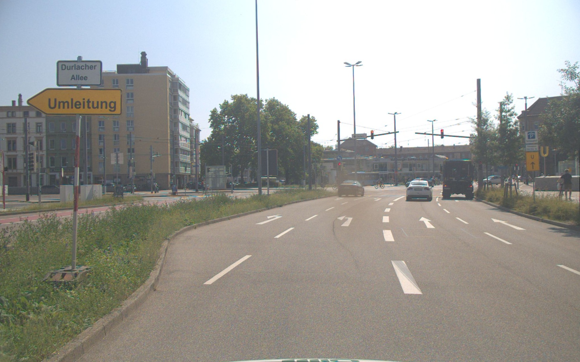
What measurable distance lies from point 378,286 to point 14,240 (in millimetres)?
6172

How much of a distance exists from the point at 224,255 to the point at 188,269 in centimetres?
173

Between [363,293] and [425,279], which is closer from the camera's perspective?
[363,293]

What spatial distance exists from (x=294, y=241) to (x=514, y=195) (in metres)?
20.4

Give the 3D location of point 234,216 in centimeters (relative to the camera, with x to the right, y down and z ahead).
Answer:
(-244, 149, 1970)

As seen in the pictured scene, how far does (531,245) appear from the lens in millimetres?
11900

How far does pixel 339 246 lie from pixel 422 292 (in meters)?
4.84

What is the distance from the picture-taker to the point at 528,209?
2198 centimetres

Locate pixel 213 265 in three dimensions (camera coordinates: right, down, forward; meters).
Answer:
(-1.48, 1.51, 8.83)

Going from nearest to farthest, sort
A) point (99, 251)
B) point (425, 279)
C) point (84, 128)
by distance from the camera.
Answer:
point (84, 128), point (425, 279), point (99, 251)

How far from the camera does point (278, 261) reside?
9.28 m

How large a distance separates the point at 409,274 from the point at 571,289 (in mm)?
2323

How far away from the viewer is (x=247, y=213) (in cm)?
2148

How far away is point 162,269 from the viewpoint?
316 inches

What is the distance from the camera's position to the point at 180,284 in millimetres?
7141

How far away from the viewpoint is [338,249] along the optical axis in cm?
1097

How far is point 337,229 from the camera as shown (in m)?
15.1

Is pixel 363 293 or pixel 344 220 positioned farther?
pixel 344 220

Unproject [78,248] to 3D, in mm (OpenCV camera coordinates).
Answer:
(-4093, 1279, 9246)

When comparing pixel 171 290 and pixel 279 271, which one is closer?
pixel 171 290

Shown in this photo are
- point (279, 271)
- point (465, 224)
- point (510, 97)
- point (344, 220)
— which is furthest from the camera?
point (510, 97)

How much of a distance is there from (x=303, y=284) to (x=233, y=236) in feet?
20.3

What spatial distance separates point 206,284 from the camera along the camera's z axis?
23.5 ft
